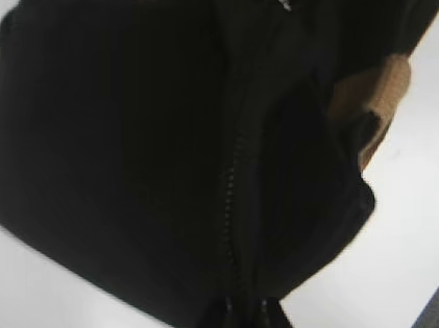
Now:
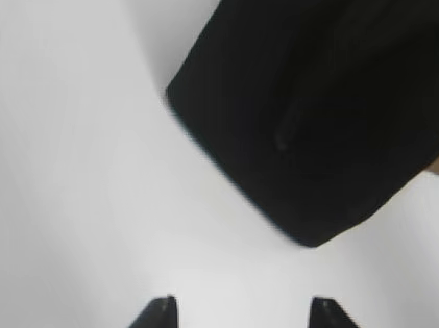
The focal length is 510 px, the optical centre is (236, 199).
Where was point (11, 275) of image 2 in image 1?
out of view
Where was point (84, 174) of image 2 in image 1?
out of view
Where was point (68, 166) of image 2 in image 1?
out of view
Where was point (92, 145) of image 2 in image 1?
out of view
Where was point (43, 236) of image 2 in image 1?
out of view
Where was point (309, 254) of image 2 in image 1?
out of view
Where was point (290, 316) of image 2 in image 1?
out of view
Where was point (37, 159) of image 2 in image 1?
out of view
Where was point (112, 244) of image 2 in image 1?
out of view
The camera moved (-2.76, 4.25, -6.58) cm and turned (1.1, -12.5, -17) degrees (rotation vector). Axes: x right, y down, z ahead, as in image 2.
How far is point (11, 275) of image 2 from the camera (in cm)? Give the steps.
Match in image 1: out of view, so can't triangulate
Depth by eye ~ 31.2 cm
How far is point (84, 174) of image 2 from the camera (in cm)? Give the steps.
Match in image 1: out of view, so can't triangulate
Depth by eye ~ 33.3 cm
